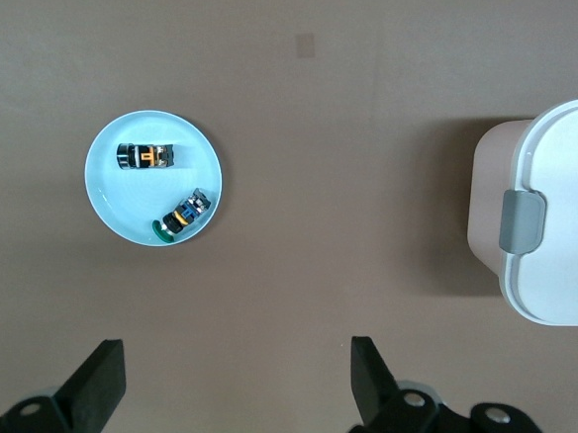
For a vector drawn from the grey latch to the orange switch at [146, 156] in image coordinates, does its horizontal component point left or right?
left
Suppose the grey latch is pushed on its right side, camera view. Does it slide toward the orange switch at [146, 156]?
yes
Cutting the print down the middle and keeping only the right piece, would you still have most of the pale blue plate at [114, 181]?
no
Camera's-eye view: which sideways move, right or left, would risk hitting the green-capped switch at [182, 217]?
left
